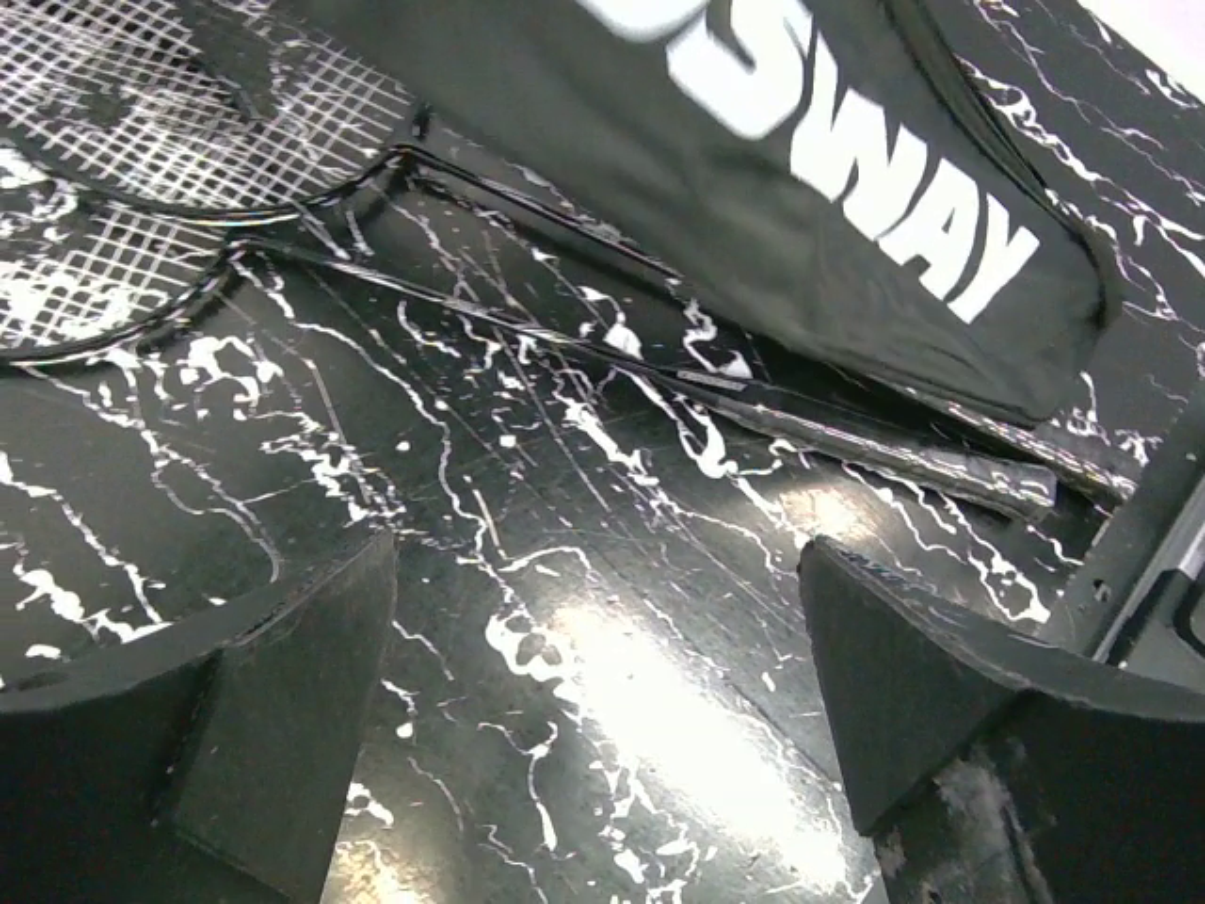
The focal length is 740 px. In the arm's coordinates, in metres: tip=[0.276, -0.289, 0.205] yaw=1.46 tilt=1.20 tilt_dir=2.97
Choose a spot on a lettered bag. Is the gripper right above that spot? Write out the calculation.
Lettered bag: at (804, 155)
Going straight down, the gripper lands at: (532, 638)
Gap right in the image: about 0.062 m
Gap up in the image: about 0.124 m
Image right, in the arm's axes = (cos(yaw), sin(yaw)) = (cos(1.46), sin(1.46)) = (0.111, 0.994)
Image up, in the arm's axes = (-sin(yaw), cos(yaw)) = (-0.994, 0.111)
Move = gap right * image right + gap up * image up = 0.062 * (0.111, 0.994) + 0.124 * (-0.994, 0.111) = (-0.116, 0.075) m
Target = tip + move = (0.276, -0.289) + (-0.116, 0.075) = (0.160, -0.214) m
Length of the move = sqrt((-0.116)^2 + 0.075^2) = 0.138 m
Lined up (within 0.02 m)? 0.138 >= 0.02, so no
